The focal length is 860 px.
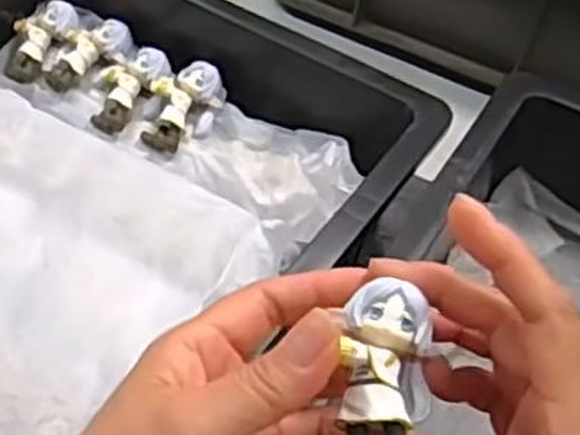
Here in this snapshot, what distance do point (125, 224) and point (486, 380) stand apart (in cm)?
21.6

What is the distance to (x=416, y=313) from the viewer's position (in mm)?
274

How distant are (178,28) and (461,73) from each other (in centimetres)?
22.0

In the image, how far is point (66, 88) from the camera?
1.740ft

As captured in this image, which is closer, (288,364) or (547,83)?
(288,364)

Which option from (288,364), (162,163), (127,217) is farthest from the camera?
(162,163)

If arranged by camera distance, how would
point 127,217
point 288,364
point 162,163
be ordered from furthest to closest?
point 162,163
point 127,217
point 288,364

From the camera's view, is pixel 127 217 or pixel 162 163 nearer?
pixel 127 217

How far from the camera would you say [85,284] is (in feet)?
1.40

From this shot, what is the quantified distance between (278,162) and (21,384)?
203mm

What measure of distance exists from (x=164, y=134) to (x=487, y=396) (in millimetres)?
262

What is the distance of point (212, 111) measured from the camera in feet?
1.72

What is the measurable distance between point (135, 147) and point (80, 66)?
0.07m

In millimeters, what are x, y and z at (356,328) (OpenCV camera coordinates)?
(20, 34, 274)

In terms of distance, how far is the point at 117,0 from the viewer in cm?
56.3

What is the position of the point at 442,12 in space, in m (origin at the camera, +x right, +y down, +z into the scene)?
(0.105, -0.145, 0.626)

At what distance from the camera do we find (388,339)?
269 millimetres

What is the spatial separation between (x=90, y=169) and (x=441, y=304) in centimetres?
26.1

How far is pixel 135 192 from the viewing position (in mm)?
473

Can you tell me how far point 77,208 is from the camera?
455 mm

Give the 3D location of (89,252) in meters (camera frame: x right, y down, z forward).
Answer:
(-0.104, 0.018, 0.437)

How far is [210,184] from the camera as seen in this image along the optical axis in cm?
50.0
